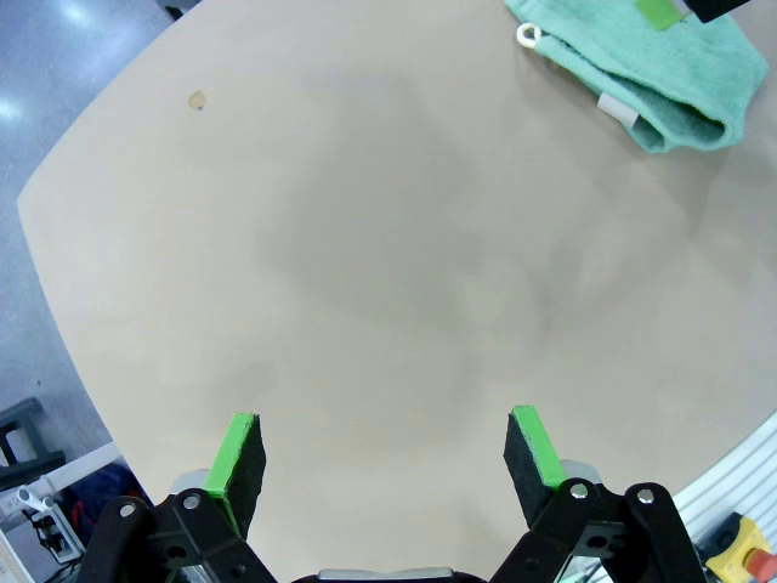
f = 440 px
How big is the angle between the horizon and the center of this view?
around 82 deg

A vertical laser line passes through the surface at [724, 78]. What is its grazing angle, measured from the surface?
around 80 deg

